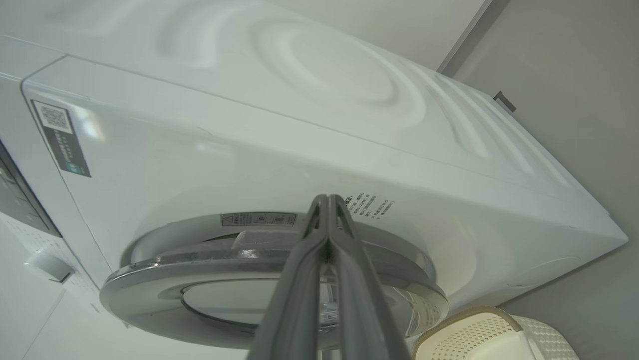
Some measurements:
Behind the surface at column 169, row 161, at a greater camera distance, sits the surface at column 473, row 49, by 18 in.
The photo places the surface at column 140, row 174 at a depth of 7 in.
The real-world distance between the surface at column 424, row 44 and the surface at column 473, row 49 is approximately 5 in.
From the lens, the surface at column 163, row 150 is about 7 in away.
